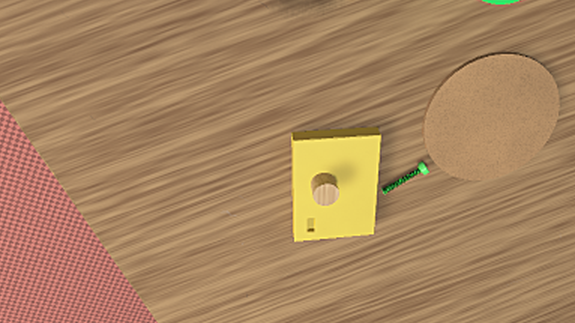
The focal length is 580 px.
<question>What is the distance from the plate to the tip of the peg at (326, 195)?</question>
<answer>0.5 inches</answer>
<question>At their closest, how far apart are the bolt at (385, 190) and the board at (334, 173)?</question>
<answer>0.2 inches</answer>
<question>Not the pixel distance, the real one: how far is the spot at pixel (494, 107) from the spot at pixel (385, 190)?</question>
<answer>3.7 inches</answer>
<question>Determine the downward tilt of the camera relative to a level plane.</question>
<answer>58 degrees</answer>
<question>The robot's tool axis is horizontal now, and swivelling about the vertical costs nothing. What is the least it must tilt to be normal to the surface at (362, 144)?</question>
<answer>89 degrees</answer>
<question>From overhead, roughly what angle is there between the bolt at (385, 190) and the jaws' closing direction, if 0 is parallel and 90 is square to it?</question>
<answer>31 degrees</answer>
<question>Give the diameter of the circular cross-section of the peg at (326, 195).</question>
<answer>0.7 inches</answer>
